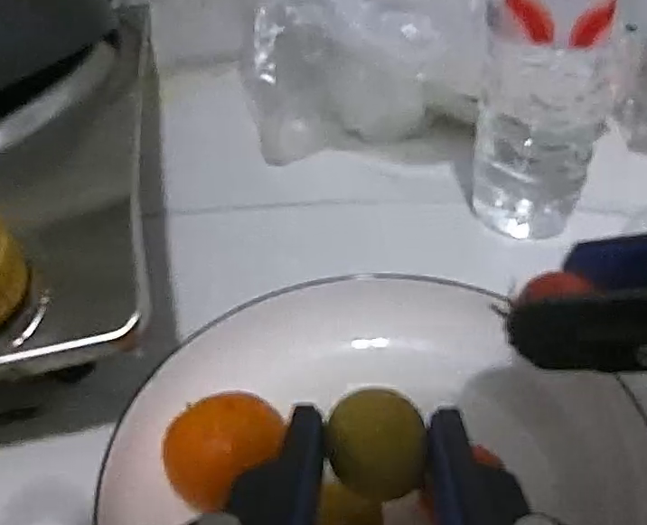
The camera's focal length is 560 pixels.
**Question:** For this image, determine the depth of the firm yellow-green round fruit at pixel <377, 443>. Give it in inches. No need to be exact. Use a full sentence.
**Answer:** The range from the camera to the firm yellow-green round fruit at pixel <377, 443> is 4 inches.

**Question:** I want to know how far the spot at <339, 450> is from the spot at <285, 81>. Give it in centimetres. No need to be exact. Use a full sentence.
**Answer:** The actual distance between the spot at <339, 450> and the spot at <285, 81> is close to 26 centimetres.

